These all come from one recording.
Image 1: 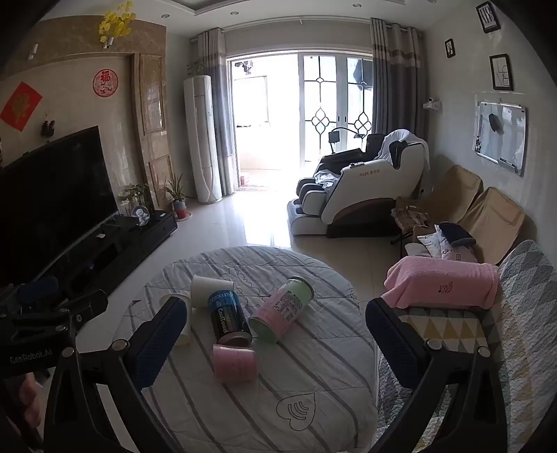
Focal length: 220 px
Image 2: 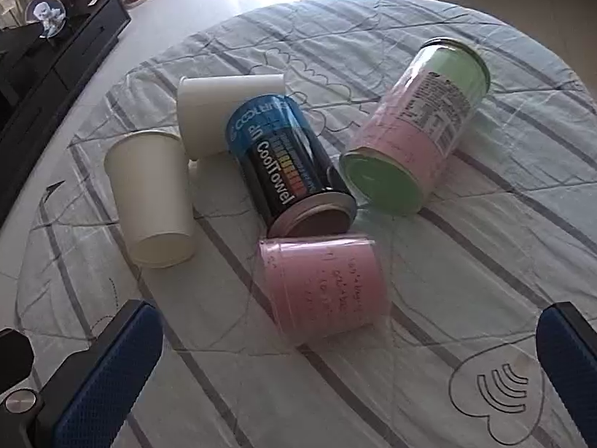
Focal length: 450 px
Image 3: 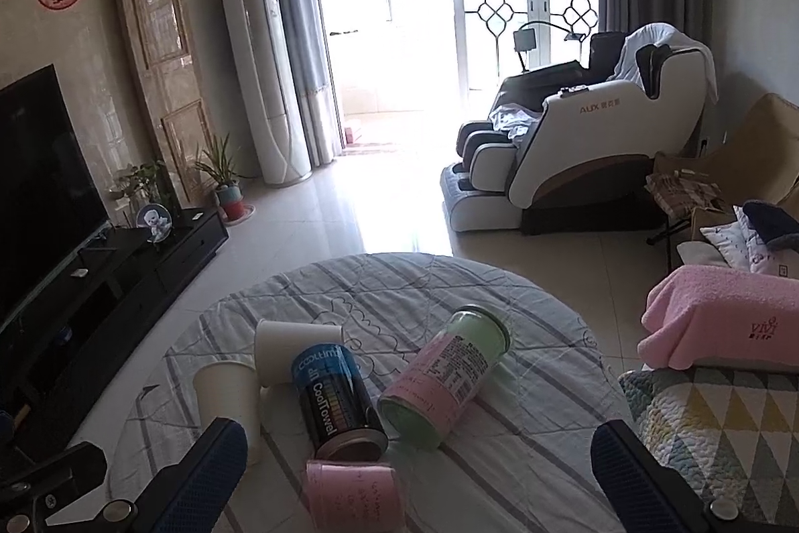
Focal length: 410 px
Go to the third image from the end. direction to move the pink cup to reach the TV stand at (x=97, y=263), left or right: left
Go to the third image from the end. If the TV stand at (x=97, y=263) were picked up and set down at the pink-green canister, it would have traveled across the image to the right.
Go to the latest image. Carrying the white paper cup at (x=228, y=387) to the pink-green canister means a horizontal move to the right in the frame.
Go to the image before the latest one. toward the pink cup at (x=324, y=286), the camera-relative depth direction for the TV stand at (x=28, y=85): closer
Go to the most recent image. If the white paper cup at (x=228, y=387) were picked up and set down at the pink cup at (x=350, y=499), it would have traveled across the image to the right.
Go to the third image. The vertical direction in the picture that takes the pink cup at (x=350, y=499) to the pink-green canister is up.
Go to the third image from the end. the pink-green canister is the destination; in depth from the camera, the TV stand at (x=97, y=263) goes closer
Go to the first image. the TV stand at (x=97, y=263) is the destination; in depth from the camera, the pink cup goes farther
